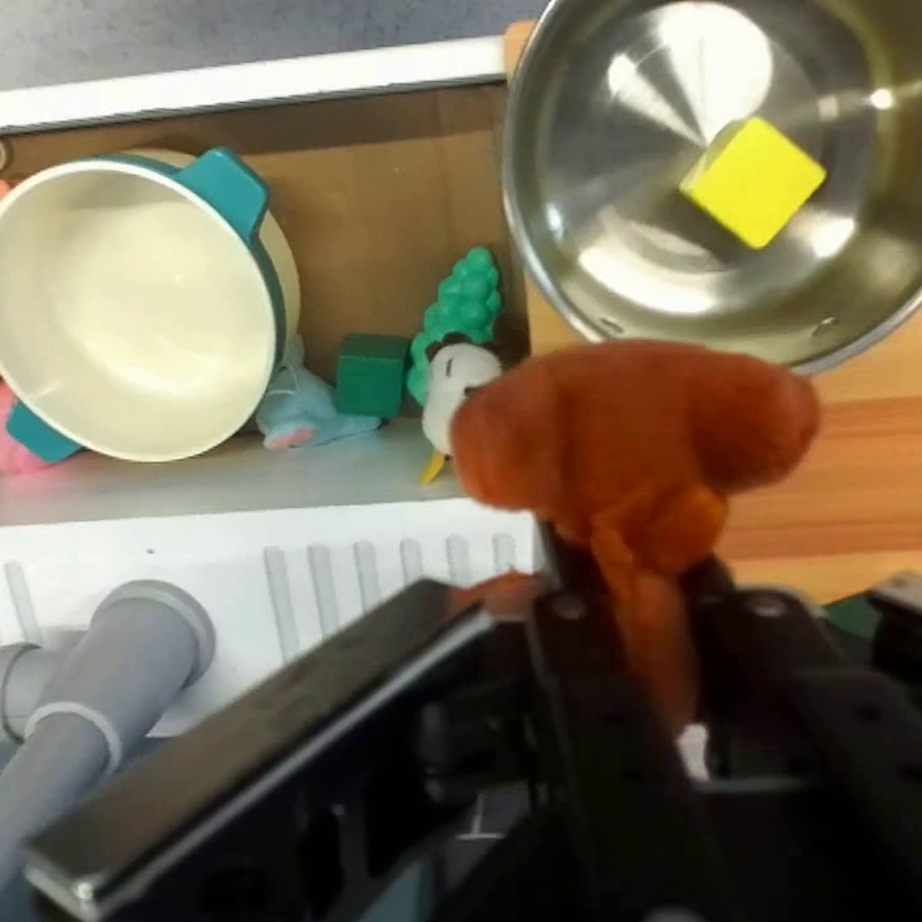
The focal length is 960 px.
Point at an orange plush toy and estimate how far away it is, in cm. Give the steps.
Position in the image: (634, 423)
Edges: (448, 431), (716, 545)
Size in the image = √((716 - 448)² + (545 - 431)²) = 291 px
Real size ≈ 4.5 cm
Depth = focal length × real size / size in the image = 960 × 4.5 / 291 = 14.8 cm
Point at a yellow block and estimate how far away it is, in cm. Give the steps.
Position in the image: (755, 184)
Edges: (709, 144), (794, 216)
Size in the image = √((794 - 709)² + (216 - 144)²) = 111 px
Real size ≈ 3.7 cm
Depth = focal length × real size / size in the image = 960 × 3.7 / 111 = 32.0 cm
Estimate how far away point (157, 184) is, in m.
0.391
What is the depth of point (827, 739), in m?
0.093
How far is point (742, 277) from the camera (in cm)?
33.3
